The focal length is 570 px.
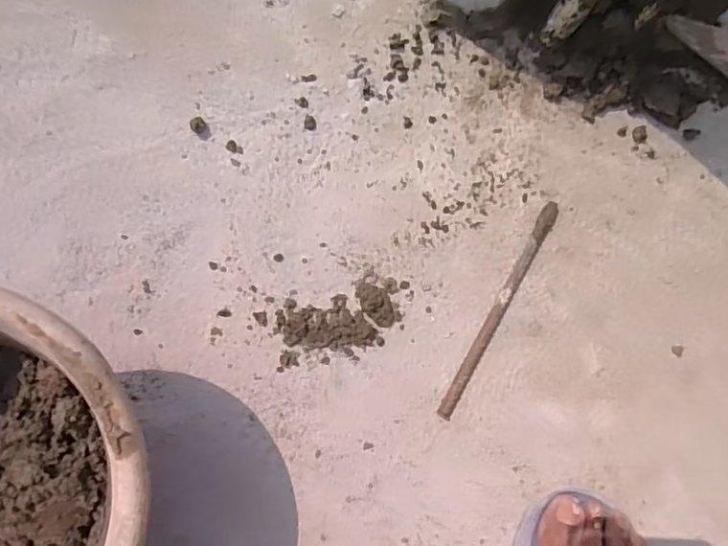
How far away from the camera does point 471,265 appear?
1.561 ft

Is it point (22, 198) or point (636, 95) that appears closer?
point (22, 198)

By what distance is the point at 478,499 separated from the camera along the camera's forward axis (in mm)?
454

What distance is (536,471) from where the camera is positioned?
1.508 feet

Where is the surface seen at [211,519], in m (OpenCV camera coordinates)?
(-0.118, 0.190, 0.436)

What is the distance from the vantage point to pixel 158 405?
0.44 meters

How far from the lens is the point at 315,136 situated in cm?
47.5

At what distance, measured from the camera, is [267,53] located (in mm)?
481

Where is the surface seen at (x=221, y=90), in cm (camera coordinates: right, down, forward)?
(-11.9, -15.3, 47.4)

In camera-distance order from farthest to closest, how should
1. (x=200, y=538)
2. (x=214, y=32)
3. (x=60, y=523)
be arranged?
1. (x=214, y=32)
2. (x=200, y=538)
3. (x=60, y=523)

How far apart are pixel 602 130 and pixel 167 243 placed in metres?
0.39

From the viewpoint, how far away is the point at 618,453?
47.0 cm

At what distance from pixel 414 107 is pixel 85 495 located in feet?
1.23

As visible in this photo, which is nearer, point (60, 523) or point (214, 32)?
point (60, 523)

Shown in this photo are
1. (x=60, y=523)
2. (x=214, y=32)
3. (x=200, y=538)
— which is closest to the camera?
(x=60, y=523)

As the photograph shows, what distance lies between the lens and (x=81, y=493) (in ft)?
1.09

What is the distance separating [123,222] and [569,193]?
14.72 inches

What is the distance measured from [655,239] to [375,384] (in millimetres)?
275

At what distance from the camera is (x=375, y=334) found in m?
0.46

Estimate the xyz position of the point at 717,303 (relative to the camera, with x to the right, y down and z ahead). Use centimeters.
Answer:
(30.5, 2.6, 48.7)

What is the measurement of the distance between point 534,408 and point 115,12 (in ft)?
1.57

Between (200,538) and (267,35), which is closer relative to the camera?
(200,538)

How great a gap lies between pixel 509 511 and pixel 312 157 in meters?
0.33
